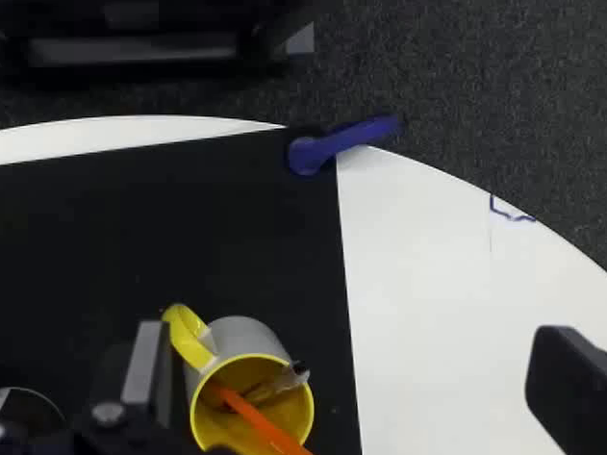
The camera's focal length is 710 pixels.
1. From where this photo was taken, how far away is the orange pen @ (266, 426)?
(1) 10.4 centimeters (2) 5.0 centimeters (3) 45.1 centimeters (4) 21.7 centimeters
(3) 45.1 centimeters
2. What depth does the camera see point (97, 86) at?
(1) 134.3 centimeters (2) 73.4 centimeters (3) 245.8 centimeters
(1) 134.3 centimeters
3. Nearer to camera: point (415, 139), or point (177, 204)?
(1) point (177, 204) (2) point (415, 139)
(1) point (177, 204)
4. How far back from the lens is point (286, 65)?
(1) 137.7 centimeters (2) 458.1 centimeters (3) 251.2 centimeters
(1) 137.7 centimeters
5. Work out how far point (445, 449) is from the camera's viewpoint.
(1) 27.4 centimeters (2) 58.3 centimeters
(2) 58.3 centimeters
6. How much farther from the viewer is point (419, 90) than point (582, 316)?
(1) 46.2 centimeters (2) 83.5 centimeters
(2) 83.5 centimeters
